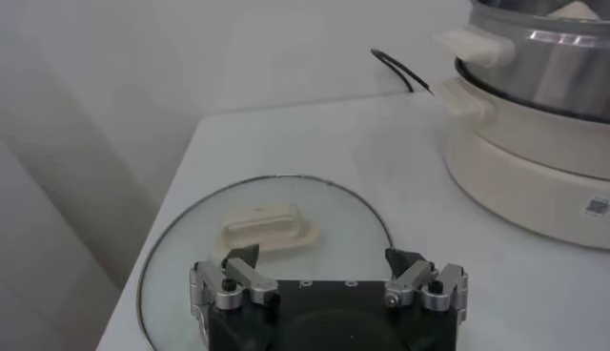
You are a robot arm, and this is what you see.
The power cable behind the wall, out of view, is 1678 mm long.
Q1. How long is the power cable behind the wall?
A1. 1678 mm

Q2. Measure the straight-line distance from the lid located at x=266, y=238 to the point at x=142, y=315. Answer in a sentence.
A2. Taking depth into account, the lid located at x=266, y=238 and the point at x=142, y=315 are 0.141 m apart.

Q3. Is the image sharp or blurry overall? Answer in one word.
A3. Blurry

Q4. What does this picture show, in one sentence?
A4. A robot gripper is in front of a round glass lid with a cream handle on a white table, with a cream and silver electric cooking pot to the right.

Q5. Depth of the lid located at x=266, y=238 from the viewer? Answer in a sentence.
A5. From where the picture was taken, the lid located at x=266, y=238 is about 0.334 m away.

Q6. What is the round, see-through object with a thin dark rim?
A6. It is a glass lid.

